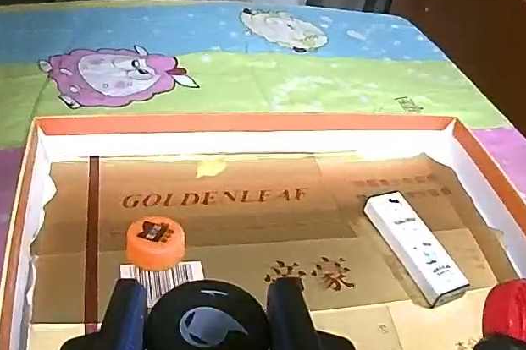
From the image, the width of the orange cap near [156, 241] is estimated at 3 cm.
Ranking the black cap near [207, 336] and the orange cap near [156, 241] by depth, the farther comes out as the orange cap.
